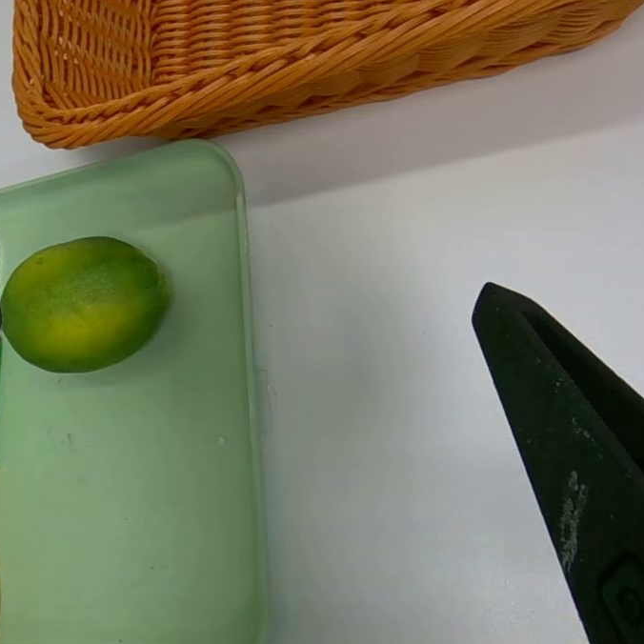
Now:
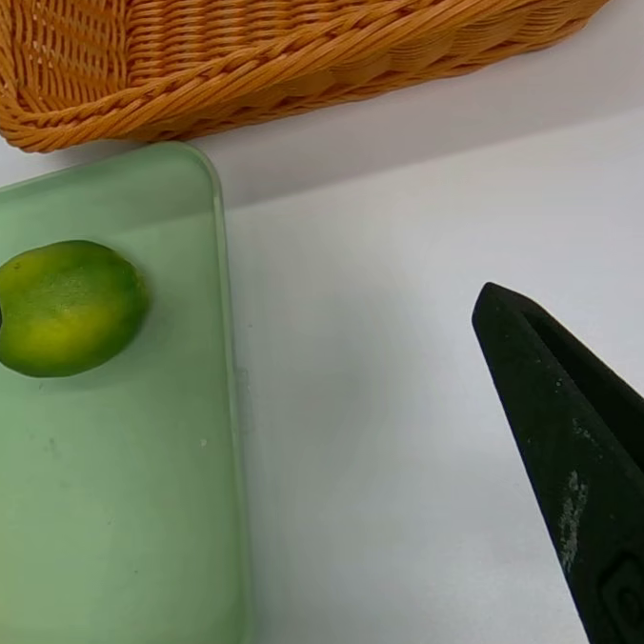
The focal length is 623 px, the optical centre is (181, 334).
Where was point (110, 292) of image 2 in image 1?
[131, 289]
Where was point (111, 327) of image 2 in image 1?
[132, 324]
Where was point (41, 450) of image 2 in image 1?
[59, 444]
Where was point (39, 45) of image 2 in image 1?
[65, 41]
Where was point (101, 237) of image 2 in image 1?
[123, 234]
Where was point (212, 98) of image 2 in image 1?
[239, 97]
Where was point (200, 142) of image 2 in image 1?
[223, 140]
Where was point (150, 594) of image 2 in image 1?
[165, 591]
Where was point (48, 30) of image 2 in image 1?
[73, 26]
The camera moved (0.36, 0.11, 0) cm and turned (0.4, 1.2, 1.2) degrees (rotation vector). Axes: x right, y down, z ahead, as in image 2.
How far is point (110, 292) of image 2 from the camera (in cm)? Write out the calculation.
Match in image 1: (131, 289)
Lens distortion: small
Corrected for the turn = (131, 289) rotated by (-0.4, -1.2, -1.2) degrees = (117, 294)
Disparity in x = 117 - 110 = 7 px, too small to triangulate
Depth by eye ≈ 28.9 cm
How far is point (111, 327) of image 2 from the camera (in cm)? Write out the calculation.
Match in image 1: (132, 324)
Lens distortion: small
Corrected for the turn = (132, 324) rotated by (-0.4, -1.2, -1.2) degrees = (119, 330)
Disparity in x = 119 - 111 = 8 px, too small to triangulate
Depth by eye ≈ 29.3 cm
